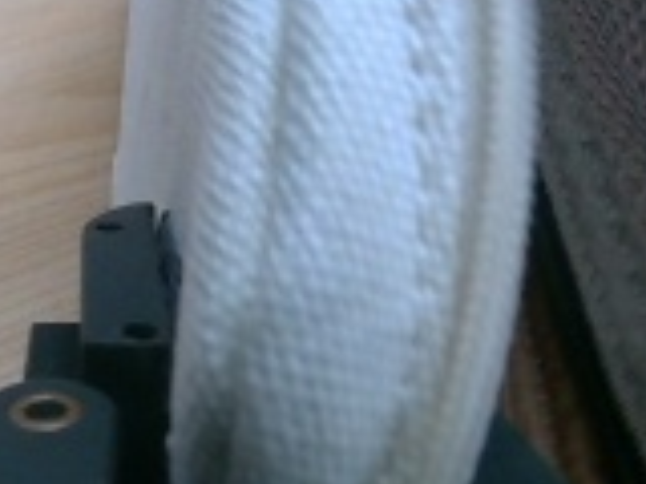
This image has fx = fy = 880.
Could you estimate how far the surface at (405,114) is from the camera?
(A) 70 millimetres (B) 148 millimetres (C) 33 millimetres

A

Distance from the surface at (413,2) to the surface at (381,461)?
(A) 35 millimetres (B) 23 millimetres

A

what depth is the surface at (482,219) at
(A) 39 millimetres (B) 69 millimetres

B

At what distance from the camera does the surface at (308,292) appear?
(A) 309 millimetres (B) 68 millimetres (C) 145 millimetres (D) 660 millimetres

B

